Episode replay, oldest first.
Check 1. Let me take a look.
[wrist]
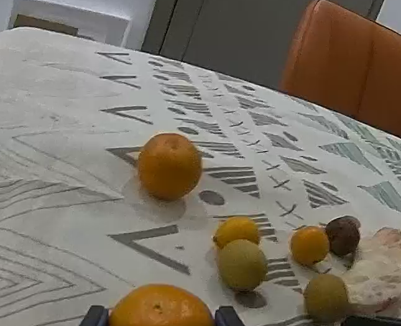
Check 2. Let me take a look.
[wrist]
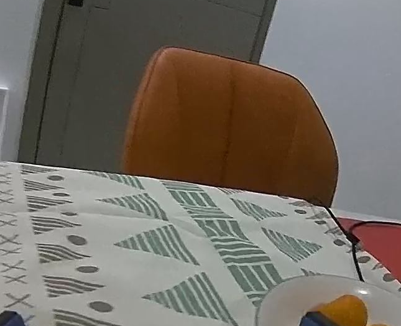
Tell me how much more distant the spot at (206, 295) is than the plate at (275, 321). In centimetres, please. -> Roughly 5.3 cm
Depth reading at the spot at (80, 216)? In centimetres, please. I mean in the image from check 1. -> Roughly 24.2 cm
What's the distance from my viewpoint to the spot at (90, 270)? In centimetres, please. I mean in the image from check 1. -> Roughly 20.8 cm
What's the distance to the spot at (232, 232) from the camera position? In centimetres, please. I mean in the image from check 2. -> Roughly 51.3 cm
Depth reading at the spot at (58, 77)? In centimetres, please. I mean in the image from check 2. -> Roughly 165.6 cm
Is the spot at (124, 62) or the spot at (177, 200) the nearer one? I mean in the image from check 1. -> The spot at (177, 200)
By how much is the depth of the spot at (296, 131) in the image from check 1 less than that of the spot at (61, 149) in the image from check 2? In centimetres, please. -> 125.4 cm
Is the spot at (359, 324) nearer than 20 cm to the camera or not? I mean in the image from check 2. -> No
